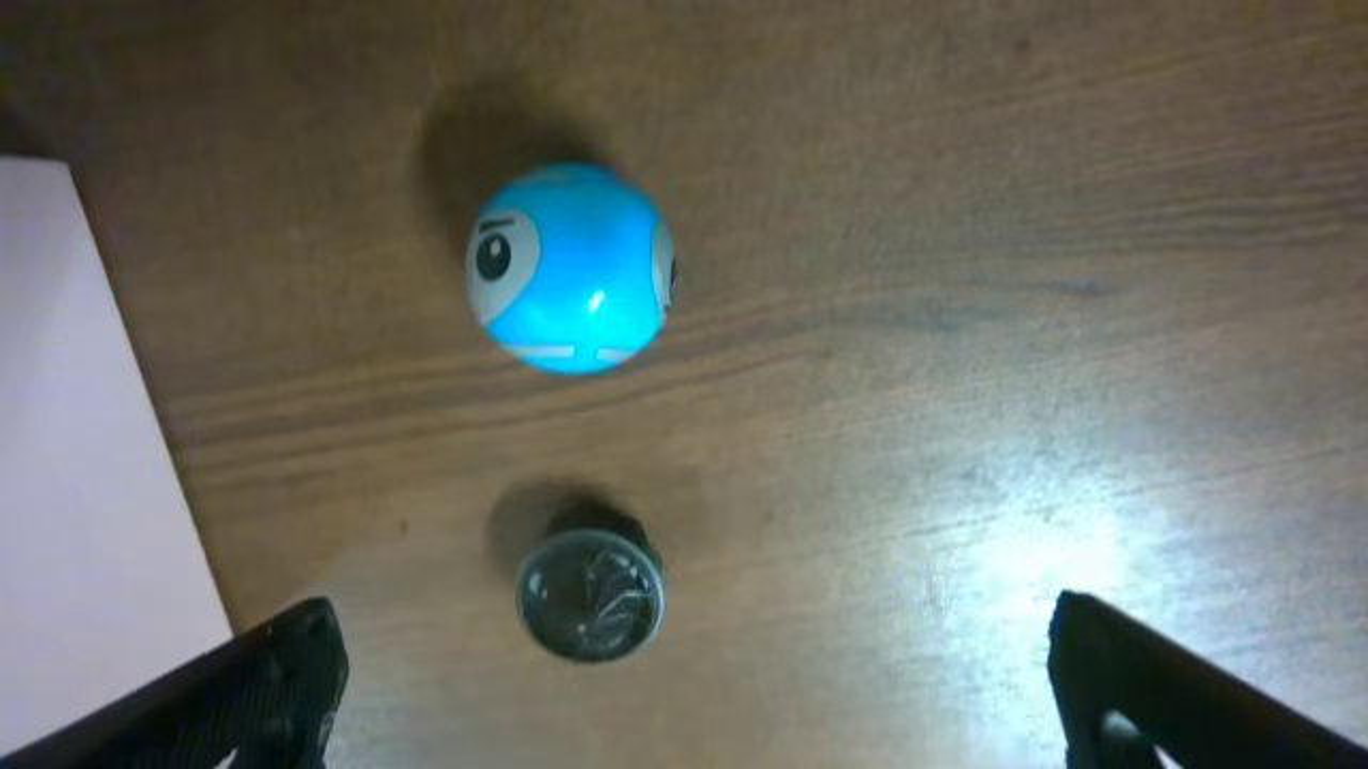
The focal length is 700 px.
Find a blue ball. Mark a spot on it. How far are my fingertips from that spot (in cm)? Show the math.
Where the fingertips would meet: at (676, 636), depth ~ 9.5 cm
Blue ball: at (571, 246), depth ~ 17.8 cm
Forward = object depth - fingertip depth = 17.8 - 9.5 = 8.3 cm
Right of the fingertips ~ -2.7 cm
Down from the fingertips ~ -7.0 cm
Straight-line distance = sqrt(forward**2 + right**2 + down**2) = sqrt(8.3**2 + (-2.7)**2 + (-7.0)**2) = 11.2 cm
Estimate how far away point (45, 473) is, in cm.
20.3
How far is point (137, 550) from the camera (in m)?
0.232
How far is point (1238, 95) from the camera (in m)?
0.222
